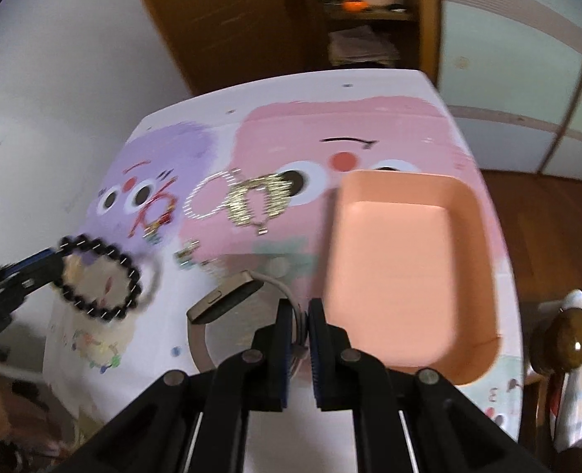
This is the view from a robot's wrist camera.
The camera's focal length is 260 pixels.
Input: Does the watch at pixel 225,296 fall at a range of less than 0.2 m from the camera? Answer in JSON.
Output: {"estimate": true}
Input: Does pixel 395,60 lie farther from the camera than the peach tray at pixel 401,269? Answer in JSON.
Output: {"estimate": true}
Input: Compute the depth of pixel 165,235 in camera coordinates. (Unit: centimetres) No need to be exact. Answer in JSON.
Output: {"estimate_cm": 30}
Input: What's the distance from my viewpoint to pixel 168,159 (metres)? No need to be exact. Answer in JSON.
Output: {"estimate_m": 0.39}
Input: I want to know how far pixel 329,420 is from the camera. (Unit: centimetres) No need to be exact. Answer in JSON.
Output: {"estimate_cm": 16}
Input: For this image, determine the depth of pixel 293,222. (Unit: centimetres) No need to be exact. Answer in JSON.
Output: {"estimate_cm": 26}
